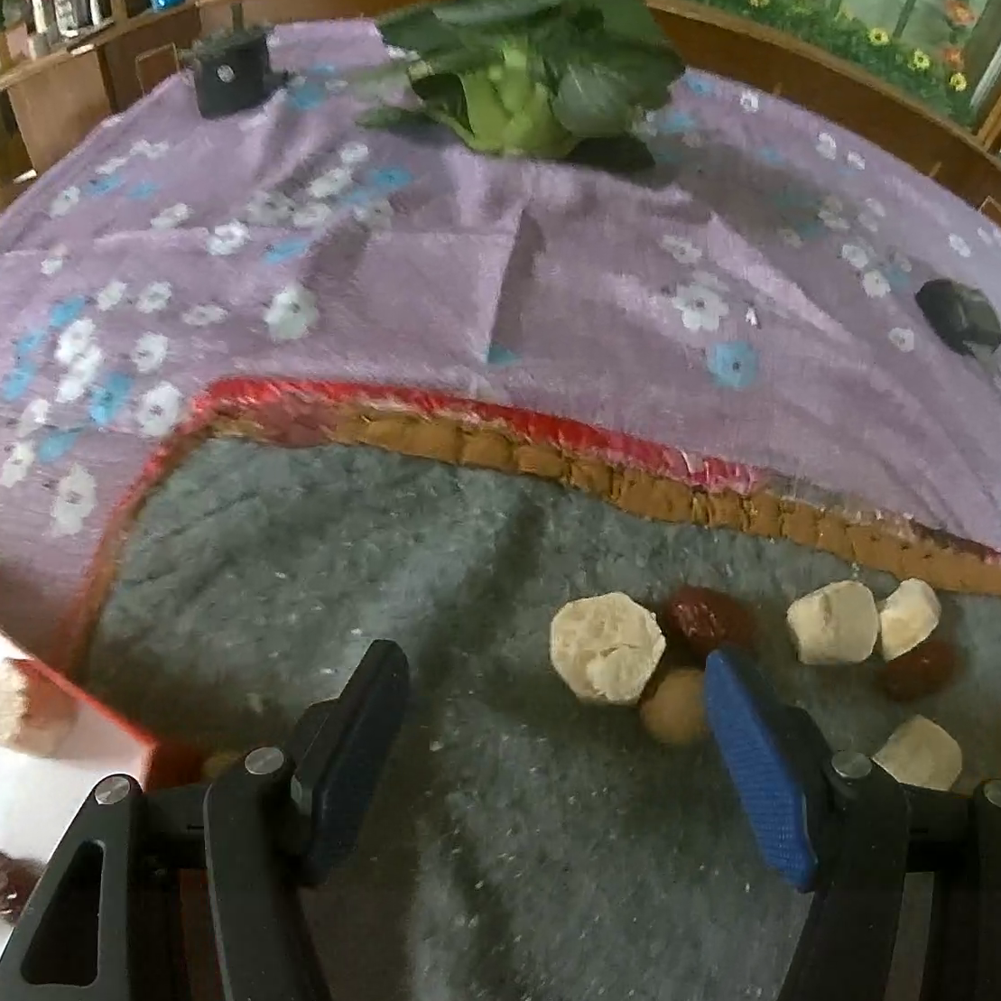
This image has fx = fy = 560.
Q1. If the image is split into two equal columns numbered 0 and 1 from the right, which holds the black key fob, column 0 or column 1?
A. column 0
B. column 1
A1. A

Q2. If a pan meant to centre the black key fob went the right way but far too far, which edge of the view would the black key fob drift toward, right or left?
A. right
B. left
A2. B

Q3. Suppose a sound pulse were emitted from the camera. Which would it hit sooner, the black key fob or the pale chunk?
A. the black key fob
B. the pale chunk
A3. B

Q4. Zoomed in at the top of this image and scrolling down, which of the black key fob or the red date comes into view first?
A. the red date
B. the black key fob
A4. B

